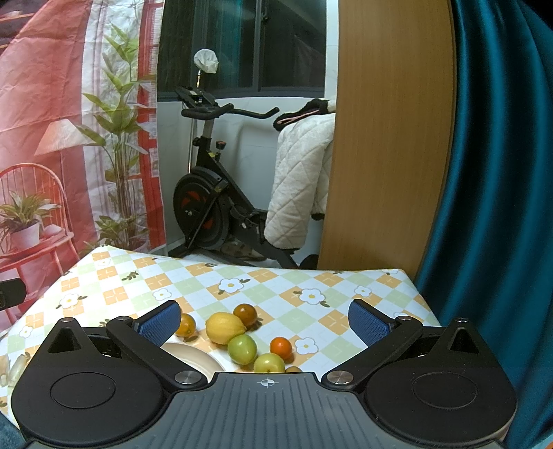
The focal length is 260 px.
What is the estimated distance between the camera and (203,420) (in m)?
0.043

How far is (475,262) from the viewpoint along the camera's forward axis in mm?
422

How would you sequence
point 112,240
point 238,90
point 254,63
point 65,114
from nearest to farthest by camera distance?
point 65,114, point 112,240, point 254,63, point 238,90

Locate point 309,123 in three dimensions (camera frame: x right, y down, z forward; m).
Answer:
(0.151, -0.418, 0.841)

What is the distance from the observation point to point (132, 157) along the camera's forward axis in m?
1.025

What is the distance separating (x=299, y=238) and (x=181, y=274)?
0.514 metres

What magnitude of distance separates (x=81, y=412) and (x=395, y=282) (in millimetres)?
665

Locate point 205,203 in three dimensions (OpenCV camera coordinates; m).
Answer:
(-0.335, -0.210, 1.386)

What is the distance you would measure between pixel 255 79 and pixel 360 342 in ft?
5.183

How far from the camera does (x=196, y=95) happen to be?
121.1cm

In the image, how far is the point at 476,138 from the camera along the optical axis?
40.6 cm

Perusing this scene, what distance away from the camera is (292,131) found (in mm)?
908

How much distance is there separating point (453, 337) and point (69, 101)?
46.16 inches

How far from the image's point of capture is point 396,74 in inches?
18.59

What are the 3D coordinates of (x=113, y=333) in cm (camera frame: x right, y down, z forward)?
(-5.0, 3.0, 7.0)

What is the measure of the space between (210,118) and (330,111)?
19.12 inches

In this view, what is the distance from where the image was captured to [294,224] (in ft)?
3.068

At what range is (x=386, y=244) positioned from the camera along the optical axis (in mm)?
662

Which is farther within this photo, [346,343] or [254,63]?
[254,63]

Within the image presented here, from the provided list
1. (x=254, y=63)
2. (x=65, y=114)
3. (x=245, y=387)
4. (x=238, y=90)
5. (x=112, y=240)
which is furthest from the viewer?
(x=238, y=90)

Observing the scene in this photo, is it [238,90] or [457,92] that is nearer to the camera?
[457,92]

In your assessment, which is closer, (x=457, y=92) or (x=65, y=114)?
(x=457, y=92)

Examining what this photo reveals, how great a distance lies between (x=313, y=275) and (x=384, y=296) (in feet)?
0.589
